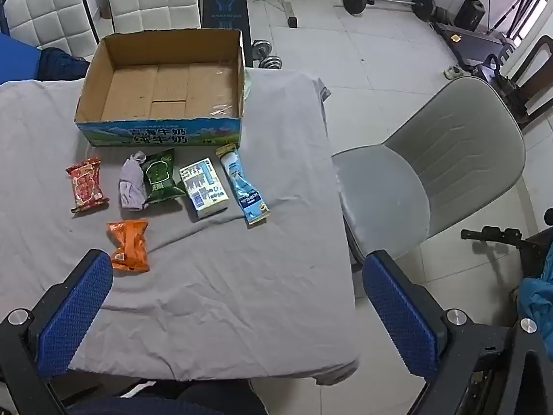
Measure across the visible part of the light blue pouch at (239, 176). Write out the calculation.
Physical span ≈ 15.1 cm
Edges: (228, 152), (260, 221)
Span in pixels = √((260 - 228)² + (221 - 152)²) = 76 px
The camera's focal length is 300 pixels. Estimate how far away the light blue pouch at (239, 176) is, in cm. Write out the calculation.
Depth = focal length × physical span / span in pixels = 300 × 15.1 / 76 = 59.6 cm
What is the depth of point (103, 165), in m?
0.579
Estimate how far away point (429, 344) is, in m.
0.062
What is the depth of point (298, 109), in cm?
66.6
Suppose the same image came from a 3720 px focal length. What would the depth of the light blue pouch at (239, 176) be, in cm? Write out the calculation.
Depth = focal length × physical span / span in pixels = 3720 × 15.1 / 76 = 739.1 cm
